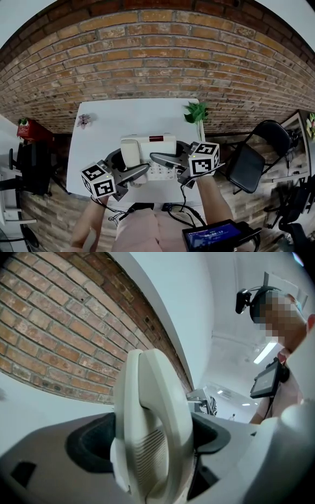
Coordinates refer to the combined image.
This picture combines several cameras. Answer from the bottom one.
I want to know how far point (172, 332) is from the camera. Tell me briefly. In camera coordinates, point (172, 332) has a depth of 543 millimeters.
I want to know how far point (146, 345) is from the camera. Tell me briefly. In camera coordinates, point (146, 345) has a depth of 545 millimeters.
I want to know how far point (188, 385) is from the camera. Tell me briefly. In camera coordinates, point (188, 385) has a depth of 1999 millimeters.
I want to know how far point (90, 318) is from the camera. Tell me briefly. In camera coordinates, point (90, 318) has a depth of 234 millimeters.
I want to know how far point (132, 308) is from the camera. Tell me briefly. In camera coordinates, point (132, 308) has a depth of 353 millimeters.
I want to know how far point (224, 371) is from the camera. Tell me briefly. In camera coordinates, point (224, 371) has a depth of 2396 millimeters.
